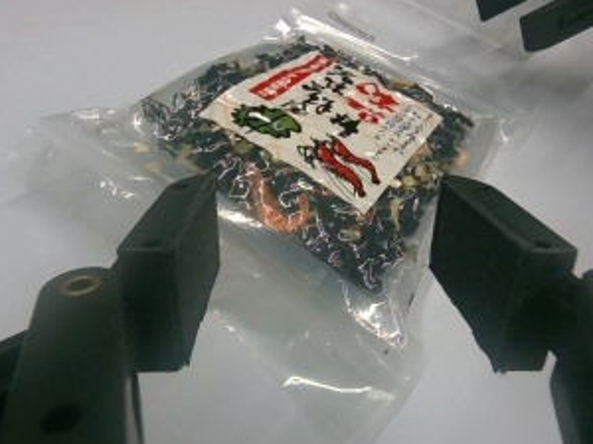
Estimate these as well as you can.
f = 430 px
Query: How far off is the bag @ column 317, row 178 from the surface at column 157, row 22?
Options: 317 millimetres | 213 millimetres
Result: 213 millimetres
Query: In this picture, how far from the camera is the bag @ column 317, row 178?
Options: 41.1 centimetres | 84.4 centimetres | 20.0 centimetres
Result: 20.0 centimetres
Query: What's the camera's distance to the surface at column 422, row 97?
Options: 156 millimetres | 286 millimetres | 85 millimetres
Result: 286 millimetres
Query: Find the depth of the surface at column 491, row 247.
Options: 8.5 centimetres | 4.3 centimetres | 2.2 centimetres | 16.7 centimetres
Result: 8.5 centimetres
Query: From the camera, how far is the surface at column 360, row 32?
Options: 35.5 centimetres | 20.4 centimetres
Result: 35.5 centimetres
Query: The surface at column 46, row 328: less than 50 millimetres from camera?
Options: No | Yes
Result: No
